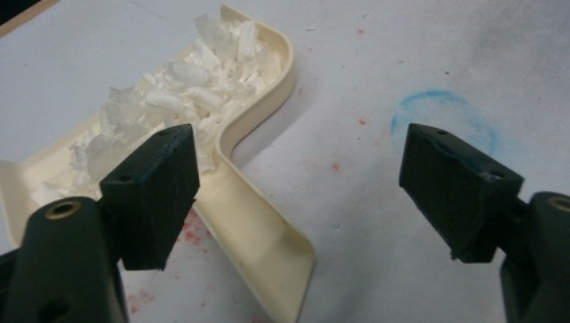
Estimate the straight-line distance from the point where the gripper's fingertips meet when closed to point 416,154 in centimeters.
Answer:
4.0

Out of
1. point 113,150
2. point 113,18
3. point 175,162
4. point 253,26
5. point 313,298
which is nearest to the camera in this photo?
point 175,162

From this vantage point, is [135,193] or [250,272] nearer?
[135,193]

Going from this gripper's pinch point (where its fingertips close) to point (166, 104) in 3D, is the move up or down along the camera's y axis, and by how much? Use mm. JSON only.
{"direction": "up", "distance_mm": 24}

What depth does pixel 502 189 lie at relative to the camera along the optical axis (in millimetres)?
69

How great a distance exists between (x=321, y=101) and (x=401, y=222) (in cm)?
7.8

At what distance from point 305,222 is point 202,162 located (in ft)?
0.203

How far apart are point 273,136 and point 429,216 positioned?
90 millimetres

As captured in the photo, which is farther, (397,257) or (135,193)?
(397,257)

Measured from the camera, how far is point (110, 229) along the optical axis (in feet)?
0.227

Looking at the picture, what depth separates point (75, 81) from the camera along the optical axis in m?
0.229

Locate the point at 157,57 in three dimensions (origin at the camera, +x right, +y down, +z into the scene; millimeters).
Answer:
(-97, -79, 221)

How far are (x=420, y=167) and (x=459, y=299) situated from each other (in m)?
0.051

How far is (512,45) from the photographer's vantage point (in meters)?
0.155

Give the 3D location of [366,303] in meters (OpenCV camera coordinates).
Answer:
(0.030, 0.053, 0.109)

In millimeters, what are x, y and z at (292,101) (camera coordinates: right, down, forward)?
(4, -35, 168)

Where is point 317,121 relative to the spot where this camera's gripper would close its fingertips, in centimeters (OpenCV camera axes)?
(1.3, -1.7, 4.9)

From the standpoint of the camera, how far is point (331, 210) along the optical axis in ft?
0.427

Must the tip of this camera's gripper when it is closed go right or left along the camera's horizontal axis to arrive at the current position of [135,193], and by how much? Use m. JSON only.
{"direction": "left", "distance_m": 0.041}

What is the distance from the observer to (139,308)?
0.412 feet

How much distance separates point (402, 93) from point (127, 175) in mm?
136

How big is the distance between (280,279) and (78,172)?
0.126 metres

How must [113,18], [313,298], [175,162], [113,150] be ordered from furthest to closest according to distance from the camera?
[113,18]
[113,150]
[313,298]
[175,162]

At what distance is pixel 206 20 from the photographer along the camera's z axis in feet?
0.585

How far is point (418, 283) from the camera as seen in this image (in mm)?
108

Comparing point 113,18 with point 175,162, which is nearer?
point 175,162

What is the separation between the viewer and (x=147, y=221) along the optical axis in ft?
0.238
